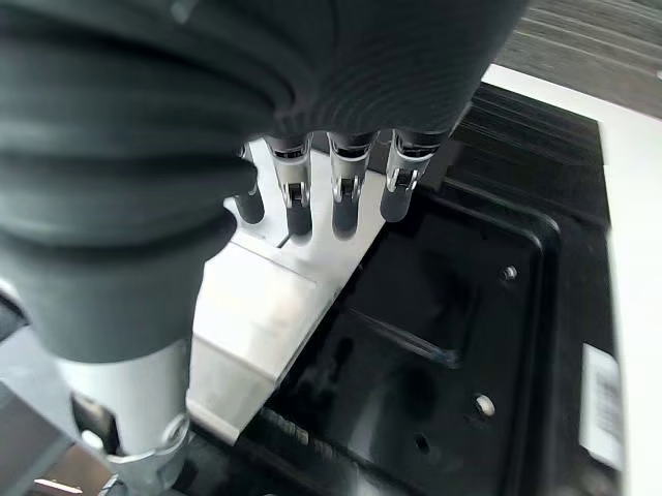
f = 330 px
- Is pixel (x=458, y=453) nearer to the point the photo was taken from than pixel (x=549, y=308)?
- Yes
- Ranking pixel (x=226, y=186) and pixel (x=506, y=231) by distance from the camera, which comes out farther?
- Pixel (x=506, y=231)
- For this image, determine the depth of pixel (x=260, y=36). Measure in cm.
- 4.9 centimeters
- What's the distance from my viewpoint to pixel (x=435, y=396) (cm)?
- 15.9 centimeters
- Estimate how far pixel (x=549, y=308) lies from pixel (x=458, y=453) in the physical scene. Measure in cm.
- 10.9 centimeters
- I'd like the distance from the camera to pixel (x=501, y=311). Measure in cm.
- 19.9 centimeters
